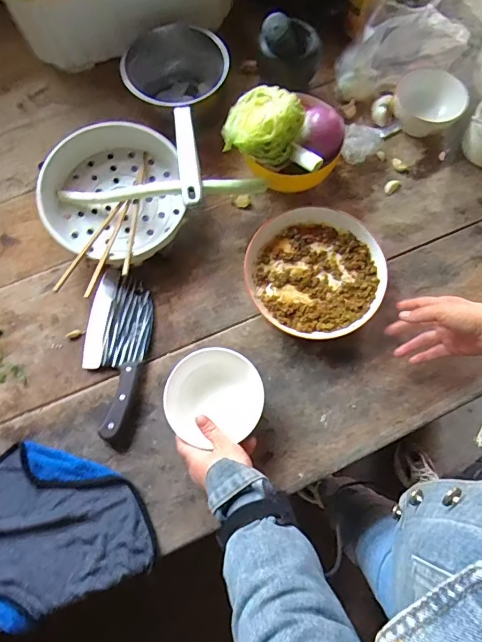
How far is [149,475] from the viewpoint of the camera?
581mm

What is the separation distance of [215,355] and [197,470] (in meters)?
0.145

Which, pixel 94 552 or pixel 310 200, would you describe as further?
pixel 310 200

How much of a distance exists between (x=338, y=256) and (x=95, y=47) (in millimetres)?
553

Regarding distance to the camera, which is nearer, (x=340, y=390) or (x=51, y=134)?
(x=340, y=390)

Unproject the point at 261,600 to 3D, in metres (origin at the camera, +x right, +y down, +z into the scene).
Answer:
(0.017, 0.237, 0.358)

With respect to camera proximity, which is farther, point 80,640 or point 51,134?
point 80,640

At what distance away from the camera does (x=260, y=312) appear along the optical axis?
24.51 inches

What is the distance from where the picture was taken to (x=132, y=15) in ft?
2.290

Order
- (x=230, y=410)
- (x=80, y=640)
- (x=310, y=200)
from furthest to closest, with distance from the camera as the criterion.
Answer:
(x=80, y=640) > (x=310, y=200) > (x=230, y=410)

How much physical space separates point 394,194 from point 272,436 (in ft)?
1.423

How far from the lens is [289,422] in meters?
0.602

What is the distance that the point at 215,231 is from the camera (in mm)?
685

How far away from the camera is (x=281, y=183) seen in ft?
2.149

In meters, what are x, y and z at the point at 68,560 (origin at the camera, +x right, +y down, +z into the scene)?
(-0.227, 0.316, 0.558)

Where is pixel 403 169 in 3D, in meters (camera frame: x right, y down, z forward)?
(0.270, -0.253, 0.704)

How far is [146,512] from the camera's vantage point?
22.48 inches

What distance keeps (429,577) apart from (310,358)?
39.2 centimetres

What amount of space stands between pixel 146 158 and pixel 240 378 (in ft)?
1.291

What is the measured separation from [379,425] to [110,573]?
411mm

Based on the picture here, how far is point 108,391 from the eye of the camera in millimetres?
619

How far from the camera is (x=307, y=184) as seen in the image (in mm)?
652

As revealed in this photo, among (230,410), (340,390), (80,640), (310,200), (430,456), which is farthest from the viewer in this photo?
(80,640)
